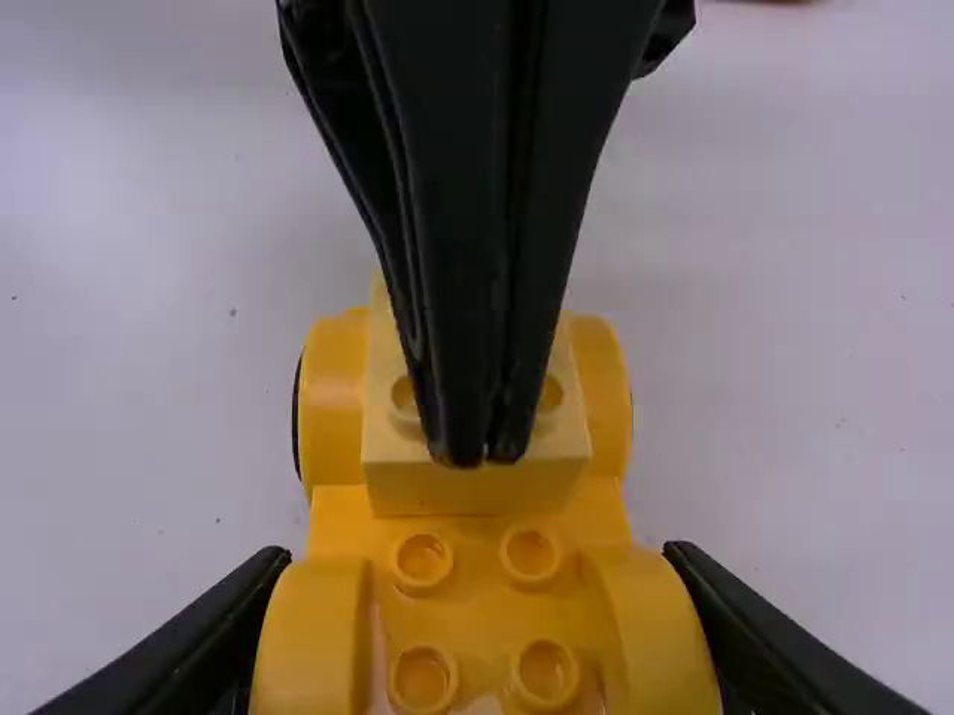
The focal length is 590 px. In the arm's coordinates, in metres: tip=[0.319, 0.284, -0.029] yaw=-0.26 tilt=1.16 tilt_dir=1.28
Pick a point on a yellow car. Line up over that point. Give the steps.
Yellow car: pixel (477, 560)
Spot straight below the gripper: (483, 578)
Offset right in the image ≈ -0.001 m
Offset up in the image ≈ 0.000 m
Image right, in the arm's axes = (cos(yaw), sin(yaw)) = (cos(-0.26), sin(-0.26)) = (0.966, -0.257)
Image up, in the arm's axes = (-sin(yaw), cos(yaw)) = (0.257, 0.966)
Move = offset right × image right + offset up × image up = -0.001 × (0.966, -0.257) + 0.000 × (0.257, 0.966) = (-0.001, 0.000) m
Target = tip + move = (0.319, 0.284) + (-0.001, 0.000) = (0.318, 0.284) m
Distance to move = √((-0.001)² + 0.000²) = 0.001 m
Lined up before the move (within 0.02 m)? 0.001 < 0.02, so yes
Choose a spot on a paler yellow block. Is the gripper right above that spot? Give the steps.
Paler yellow block: pixel (477, 486)
Spot straight below the gripper: (483, 578)
Offset right in the image ≈ -0.002 m
Offset up in the image ≈ 0.007 m
Image right, in the arm's axes = (cos(yaw), sin(yaw)) = (cos(-0.26), sin(-0.26)) = (0.966, -0.257)
Image up, in the arm's axes = (-sin(yaw), cos(yaw)) = (0.257, 0.966)
Move = offset right × image right + offset up × image up = -0.002 × (0.966, -0.257) + 0.007 × (0.257, 0.966) = (0.000, 0.007) m
Target = tip + move = (0.319, 0.284) + (0.000, 0.007) = (0.319, 0.291) m
Distance to move = √(0.000² + 0.007²) = 0.007 m
Lined up (within 0.02 m)? 0.007 < 0.02, so yes
